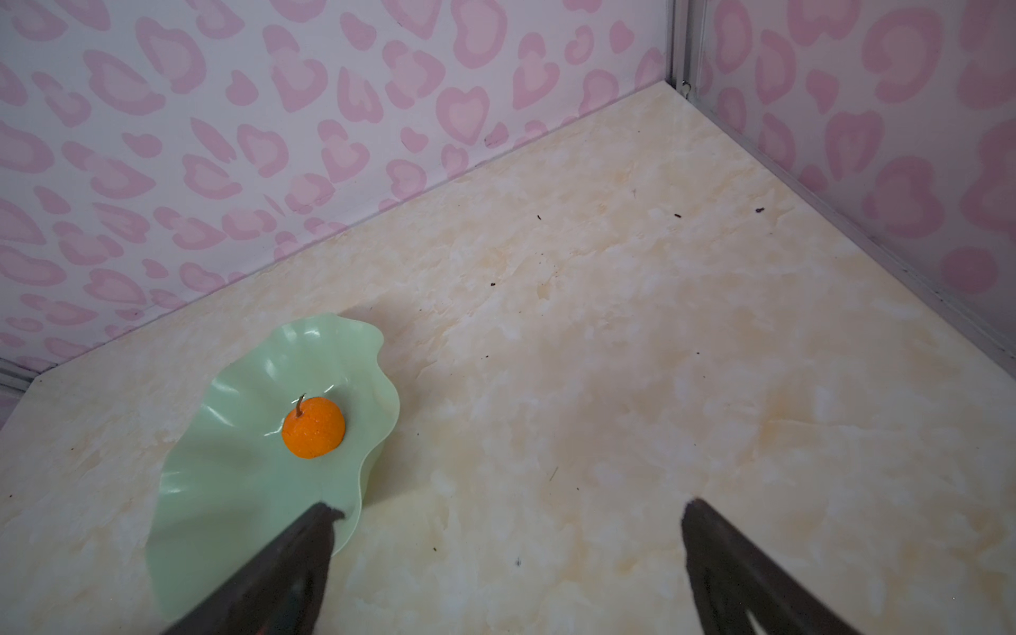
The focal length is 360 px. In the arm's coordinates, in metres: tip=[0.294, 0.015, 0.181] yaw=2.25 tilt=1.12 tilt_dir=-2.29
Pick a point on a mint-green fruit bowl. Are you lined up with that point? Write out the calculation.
Mint-green fruit bowl: pixel (238, 488)
Where the gripper would land if lowered vertically: (593, 561)
Gap right in the picture ≈ -0.309 m
Gap up in the picture ≈ 0.061 m
Picture right, in the arm's axes = (cos(yaw), sin(yaw)) = (cos(2.25), sin(2.25)) = (-0.628, 0.778)
Picture up, in the arm's axes = (-sin(yaw), cos(yaw)) = (-0.778, -0.628)
Move = gap right * picture right + gap up * picture up = -0.309 * (-0.628, 0.778) + 0.061 * (-0.778, -0.628) = (0.147, -0.279) m
Goal = tip + move = (0.294, 0.015) + (0.147, -0.279) = (0.441, -0.264) m
Length of the move = sqrt(0.147^2 + (-0.279)^2) = 0.315 m
Lined up (within 0.02 m)? 0.315 >= 0.02, so no
